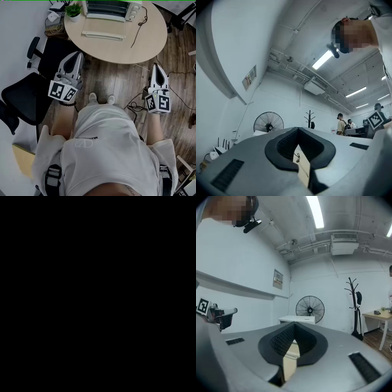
Q: distance between the standing fan near [268, 123] and the spot at pixel [293, 65], in meters? Leave out the unit.
2.14

Distance from camera: which is greater, the standing fan near [268, 123] or the spot at pixel [342, 100]?
spot at pixel [342, 100]

I need to know: is the spot at pixel [293, 65] over 2.7 metres from the camera?
No

Camera-to-spot at pixel [347, 103] range, in meters? Leave out the unit.
3.80

